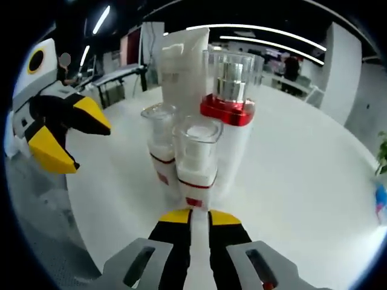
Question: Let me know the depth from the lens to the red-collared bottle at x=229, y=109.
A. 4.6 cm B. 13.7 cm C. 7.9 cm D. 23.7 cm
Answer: C

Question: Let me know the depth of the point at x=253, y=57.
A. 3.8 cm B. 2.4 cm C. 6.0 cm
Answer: C

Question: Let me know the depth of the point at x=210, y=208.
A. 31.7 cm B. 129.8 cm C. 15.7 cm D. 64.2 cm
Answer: C

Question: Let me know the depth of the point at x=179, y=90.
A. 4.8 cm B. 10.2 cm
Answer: B

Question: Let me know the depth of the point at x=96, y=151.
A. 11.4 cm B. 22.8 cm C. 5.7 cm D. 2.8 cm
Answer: B

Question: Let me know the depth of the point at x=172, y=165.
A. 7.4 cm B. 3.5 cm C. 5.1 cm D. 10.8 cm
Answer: D

